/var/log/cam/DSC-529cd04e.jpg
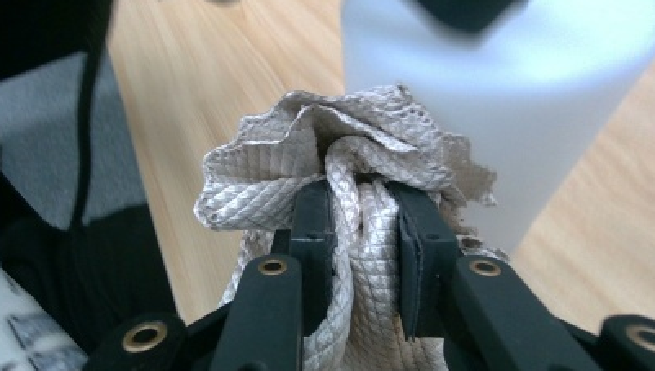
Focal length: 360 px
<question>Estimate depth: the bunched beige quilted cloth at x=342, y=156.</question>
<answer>0.097 m</answer>
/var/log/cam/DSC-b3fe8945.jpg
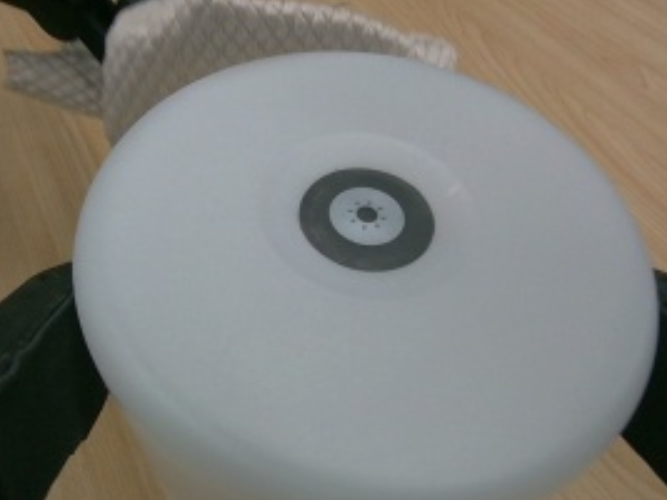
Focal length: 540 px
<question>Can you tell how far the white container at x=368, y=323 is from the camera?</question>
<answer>0.061 m</answer>
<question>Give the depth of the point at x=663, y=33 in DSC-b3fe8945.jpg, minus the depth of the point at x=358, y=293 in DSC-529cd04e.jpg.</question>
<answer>0.273 m</answer>
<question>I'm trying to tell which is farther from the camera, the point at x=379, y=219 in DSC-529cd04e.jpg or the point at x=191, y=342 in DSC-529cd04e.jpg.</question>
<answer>The point at x=379, y=219 in DSC-529cd04e.jpg</answer>
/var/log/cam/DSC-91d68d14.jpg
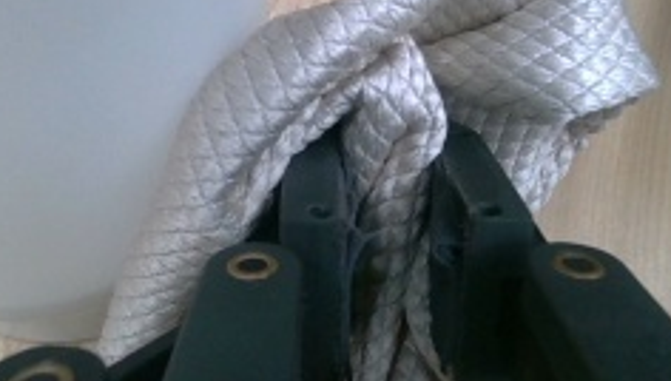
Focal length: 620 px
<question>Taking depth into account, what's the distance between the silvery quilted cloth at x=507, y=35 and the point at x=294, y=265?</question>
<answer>0.046 m</answer>
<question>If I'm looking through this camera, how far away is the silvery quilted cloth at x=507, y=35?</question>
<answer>0.088 m</answer>
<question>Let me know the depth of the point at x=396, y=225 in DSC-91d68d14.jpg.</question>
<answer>0.091 m</answer>
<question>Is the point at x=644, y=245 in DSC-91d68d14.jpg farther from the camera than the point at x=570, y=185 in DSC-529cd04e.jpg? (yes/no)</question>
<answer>No</answer>
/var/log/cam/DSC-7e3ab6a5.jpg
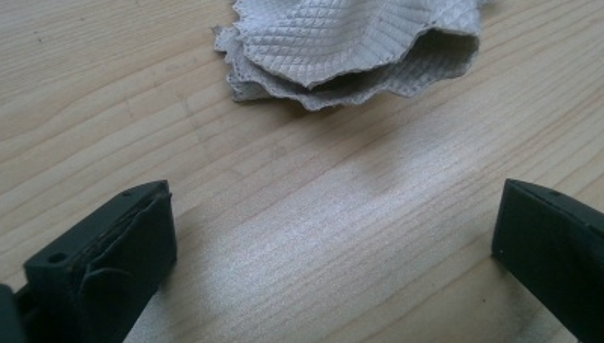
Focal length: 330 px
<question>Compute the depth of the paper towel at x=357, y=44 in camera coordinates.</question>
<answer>0.100 m</answer>
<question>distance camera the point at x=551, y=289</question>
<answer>0.071 m</answer>
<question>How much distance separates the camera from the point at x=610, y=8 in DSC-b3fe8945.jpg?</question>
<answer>0.373 m</answer>
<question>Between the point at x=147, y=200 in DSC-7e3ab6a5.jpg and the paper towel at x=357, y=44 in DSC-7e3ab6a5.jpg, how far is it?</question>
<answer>0.074 m</answer>
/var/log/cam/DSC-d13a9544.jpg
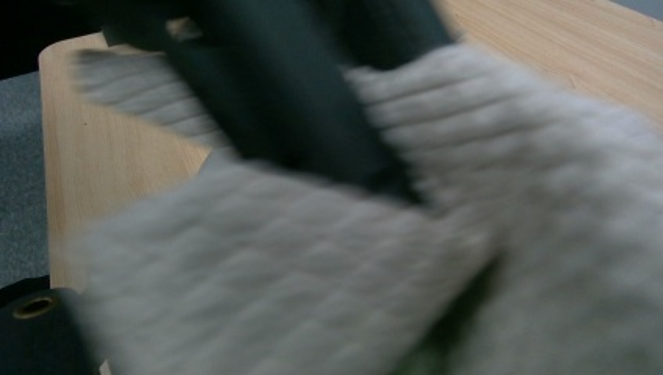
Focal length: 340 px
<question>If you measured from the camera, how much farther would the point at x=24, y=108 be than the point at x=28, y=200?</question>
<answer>0.265 m</answer>
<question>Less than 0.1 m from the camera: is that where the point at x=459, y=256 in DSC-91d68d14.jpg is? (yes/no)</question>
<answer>Yes</answer>
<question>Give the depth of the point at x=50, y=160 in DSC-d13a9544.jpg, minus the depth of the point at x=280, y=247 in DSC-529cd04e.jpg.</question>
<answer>0.158 m</answer>
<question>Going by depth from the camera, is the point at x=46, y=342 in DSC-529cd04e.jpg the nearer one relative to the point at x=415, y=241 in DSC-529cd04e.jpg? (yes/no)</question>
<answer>No</answer>
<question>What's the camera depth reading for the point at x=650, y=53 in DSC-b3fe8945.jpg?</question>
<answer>0.342 m</answer>
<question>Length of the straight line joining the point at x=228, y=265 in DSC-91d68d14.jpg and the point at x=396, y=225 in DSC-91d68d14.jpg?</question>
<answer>0.028 m</answer>
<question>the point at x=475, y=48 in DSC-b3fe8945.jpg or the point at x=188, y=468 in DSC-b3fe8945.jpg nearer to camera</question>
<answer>The point at x=188, y=468 in DSC-b3fe8945.jpg</answer>
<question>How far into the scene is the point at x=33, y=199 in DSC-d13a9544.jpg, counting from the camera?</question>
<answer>1.027 m</answer>
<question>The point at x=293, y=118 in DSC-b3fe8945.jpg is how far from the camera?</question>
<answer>0.080 m</answer>
